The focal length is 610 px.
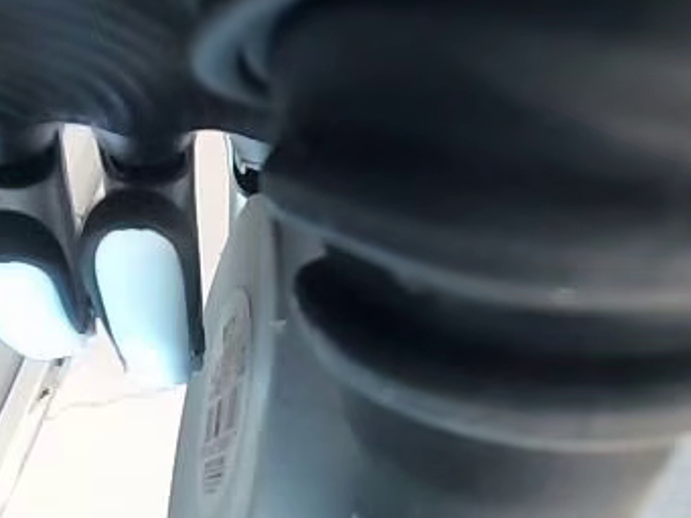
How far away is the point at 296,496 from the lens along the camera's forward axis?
0.267 ft

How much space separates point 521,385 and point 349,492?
3.5 centimetres

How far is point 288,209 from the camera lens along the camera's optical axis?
65mm

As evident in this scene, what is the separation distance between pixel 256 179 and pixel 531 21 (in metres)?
0.077

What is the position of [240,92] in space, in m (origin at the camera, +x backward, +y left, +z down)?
(-0.072, 0.012, -0.019)

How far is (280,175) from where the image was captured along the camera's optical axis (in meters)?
0.066

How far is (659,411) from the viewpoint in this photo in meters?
0.061

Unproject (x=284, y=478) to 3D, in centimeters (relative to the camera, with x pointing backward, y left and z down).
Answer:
(-8.1, 0.8, 3.0)

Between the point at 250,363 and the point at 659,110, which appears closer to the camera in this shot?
the point at 659,110

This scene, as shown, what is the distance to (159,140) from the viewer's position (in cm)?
9.1

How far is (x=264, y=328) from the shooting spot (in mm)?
85

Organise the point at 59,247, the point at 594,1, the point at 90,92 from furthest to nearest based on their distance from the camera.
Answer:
the point at 59,247 → the point at 90,92 → the point at 594,1

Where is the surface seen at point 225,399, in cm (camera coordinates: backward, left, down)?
(-10.1, 2.0, 2.4)

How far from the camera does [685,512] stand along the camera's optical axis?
9.0 cm

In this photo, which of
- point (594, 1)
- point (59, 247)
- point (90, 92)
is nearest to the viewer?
point (594, 1)

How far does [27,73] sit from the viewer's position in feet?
0.256

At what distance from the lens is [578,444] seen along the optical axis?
0.060 m

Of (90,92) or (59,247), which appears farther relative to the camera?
(59,247)

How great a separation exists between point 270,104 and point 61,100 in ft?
0.101

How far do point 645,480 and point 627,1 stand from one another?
0.050 m
